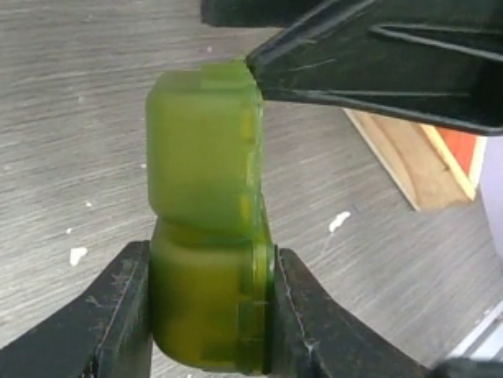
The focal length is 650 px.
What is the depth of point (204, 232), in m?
0.12
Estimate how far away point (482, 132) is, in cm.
19.1
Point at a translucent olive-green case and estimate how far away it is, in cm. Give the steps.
Pixel: (211, 244)
Endpoints: (207, 67), (213, 371)
Size in the image = √((213 - 207)² + (371 - 67)²) = 304 px
Physical size ≈ 5.9 cm
Depth = focal length × physical size / size in the image = 650 × 5.9 / 304 = 12.6 cm
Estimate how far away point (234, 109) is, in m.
0.11
